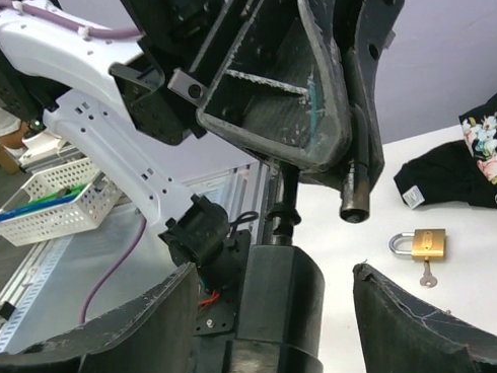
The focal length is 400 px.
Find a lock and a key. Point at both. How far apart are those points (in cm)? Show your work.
Lock: at (428, 242), depth: about 51.2 cm
Key: at (428, 281), depth: about 49.0 cm
Gap in the image plane: about 4.8 cm
Depth gap = 51.2 - 49.0 = 2.2 cm
Straight-line distance = sqrt(gap in the image plane^2 + depth gap^2) = sqrt(4.8^2 + 2.2^2) = 5.3 cm
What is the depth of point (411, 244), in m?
0.536
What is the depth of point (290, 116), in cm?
13.8
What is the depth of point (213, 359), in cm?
51.8
